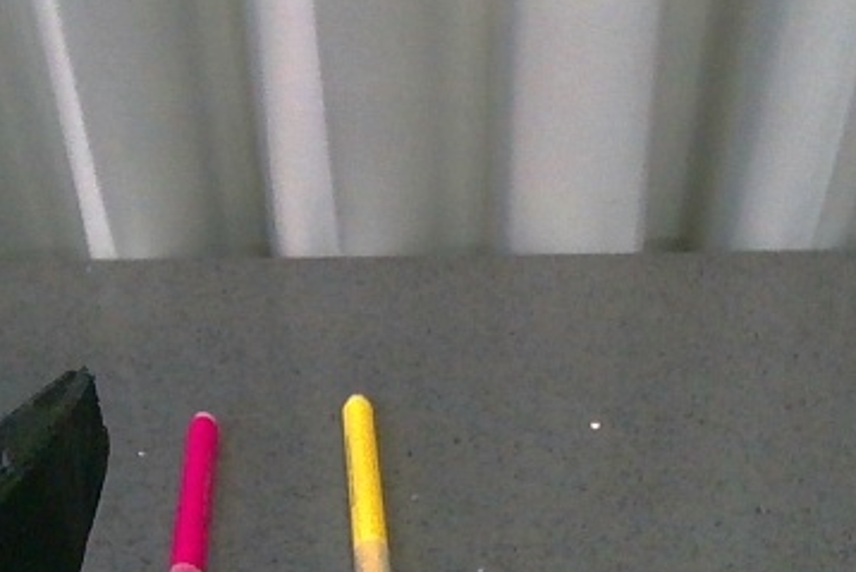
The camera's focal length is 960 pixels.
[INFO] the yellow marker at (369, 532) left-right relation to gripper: left
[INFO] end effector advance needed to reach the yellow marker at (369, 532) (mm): 222
